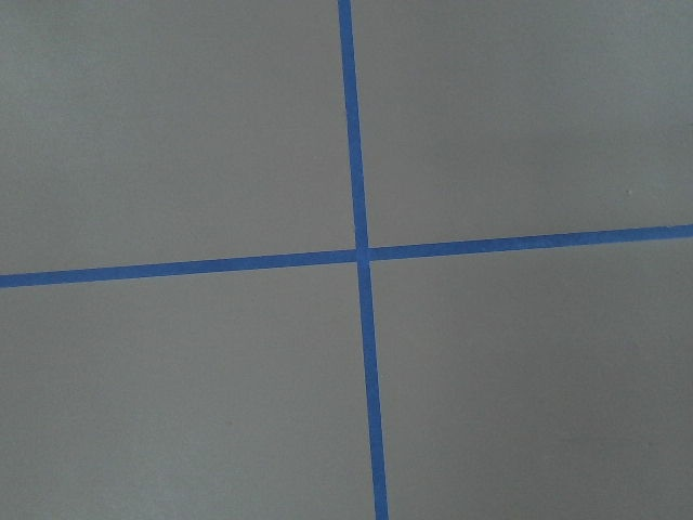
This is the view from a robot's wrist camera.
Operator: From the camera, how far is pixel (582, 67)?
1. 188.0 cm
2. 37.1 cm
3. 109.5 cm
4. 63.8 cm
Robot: 2.
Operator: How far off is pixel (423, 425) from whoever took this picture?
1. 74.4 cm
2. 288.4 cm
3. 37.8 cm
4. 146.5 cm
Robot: 3.
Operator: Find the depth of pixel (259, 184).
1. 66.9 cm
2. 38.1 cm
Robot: 2.
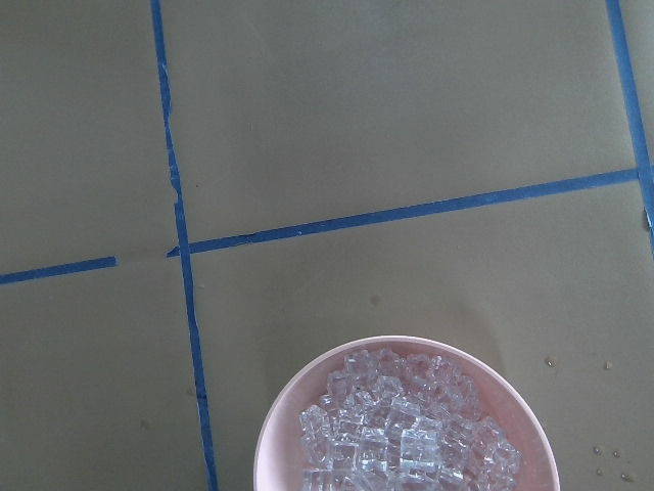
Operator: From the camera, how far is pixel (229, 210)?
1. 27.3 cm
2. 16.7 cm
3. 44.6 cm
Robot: 3.
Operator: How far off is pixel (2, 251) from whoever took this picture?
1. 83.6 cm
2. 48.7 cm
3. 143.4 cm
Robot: 2.
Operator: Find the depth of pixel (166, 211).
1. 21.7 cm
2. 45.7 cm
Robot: 2.
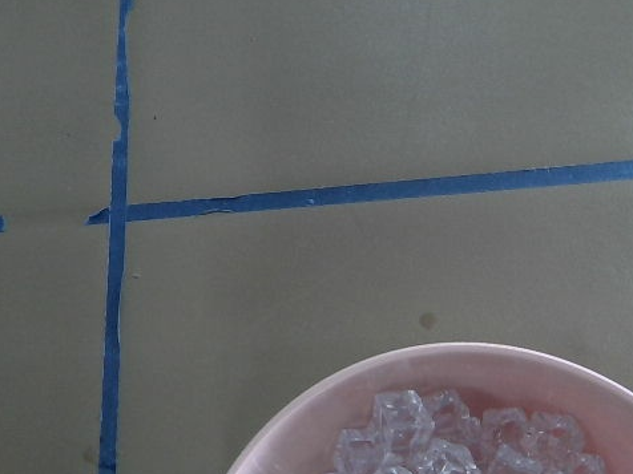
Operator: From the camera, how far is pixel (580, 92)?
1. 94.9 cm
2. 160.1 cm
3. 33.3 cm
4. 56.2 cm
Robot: 3.
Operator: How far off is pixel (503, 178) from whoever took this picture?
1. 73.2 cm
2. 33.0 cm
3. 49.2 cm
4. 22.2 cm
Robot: 2.
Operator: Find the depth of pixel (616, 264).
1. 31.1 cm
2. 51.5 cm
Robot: 1.
